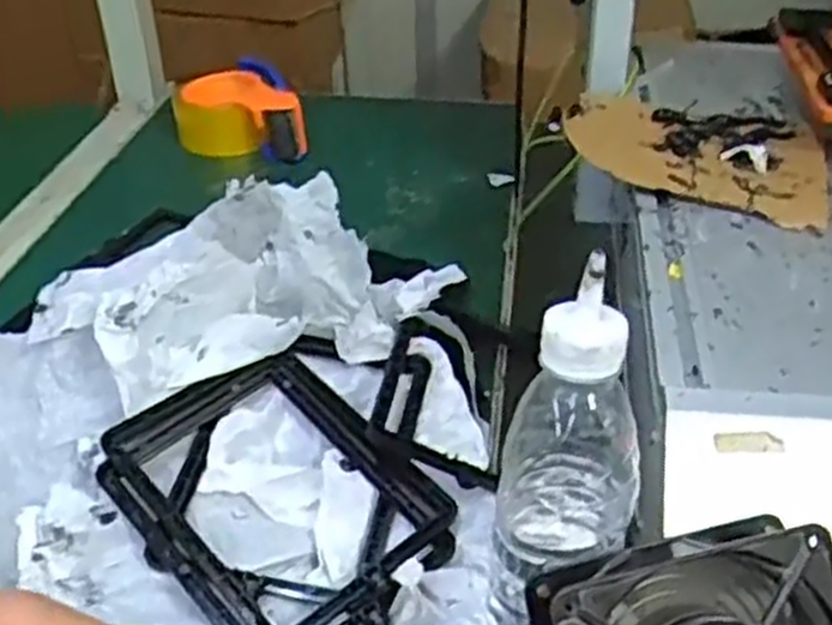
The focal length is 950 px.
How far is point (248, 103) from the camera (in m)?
0.91
